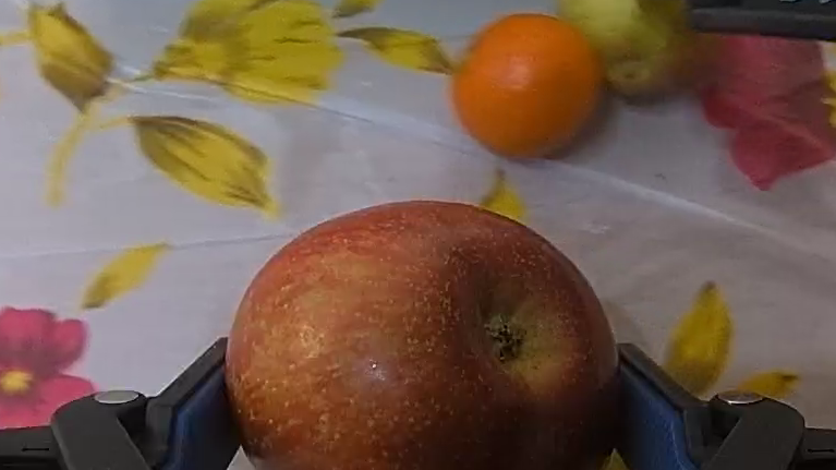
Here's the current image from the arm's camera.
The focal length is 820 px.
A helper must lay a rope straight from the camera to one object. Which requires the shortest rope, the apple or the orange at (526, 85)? the apple
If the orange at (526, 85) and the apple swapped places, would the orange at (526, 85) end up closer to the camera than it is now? yes
